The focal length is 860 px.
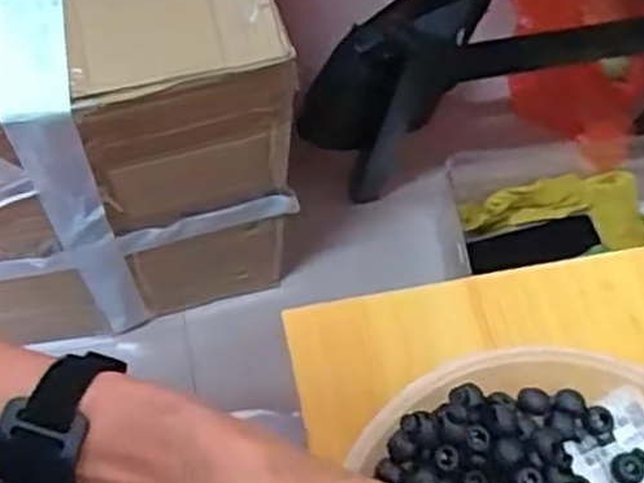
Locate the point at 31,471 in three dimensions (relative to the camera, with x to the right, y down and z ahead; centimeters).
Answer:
(-11.5, 9.0, 33.6)

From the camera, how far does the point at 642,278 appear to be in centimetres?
49.3

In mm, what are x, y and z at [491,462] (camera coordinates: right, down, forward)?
(79, 104, 420)

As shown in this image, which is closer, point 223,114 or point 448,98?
point 223,114

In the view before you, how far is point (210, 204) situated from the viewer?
73.0 centimetres

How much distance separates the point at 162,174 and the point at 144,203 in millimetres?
42

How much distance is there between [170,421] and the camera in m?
0.32

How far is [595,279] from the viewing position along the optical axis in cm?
48.7

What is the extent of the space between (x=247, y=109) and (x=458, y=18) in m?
0.20

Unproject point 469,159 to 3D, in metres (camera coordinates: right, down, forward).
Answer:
(0.164, -0.095, 0.973)

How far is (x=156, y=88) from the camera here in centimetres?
53.5

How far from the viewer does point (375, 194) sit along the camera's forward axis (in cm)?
102.4

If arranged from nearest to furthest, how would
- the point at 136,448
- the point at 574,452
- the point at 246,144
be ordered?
the point at 136,448 < the point at 574,452 < the point at 246,144

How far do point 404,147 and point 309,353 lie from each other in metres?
0.59

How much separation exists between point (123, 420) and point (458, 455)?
17.3 centimetres

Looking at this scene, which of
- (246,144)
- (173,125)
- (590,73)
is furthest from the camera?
(590,73)

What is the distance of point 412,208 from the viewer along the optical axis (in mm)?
1028

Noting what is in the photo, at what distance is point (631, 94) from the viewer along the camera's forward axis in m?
1.05

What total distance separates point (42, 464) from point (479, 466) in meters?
0.20

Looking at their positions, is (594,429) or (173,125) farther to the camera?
(173,125)

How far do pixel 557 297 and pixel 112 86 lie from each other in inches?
11.53

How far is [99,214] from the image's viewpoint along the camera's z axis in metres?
0.68

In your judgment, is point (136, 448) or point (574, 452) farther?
point (574, 452)
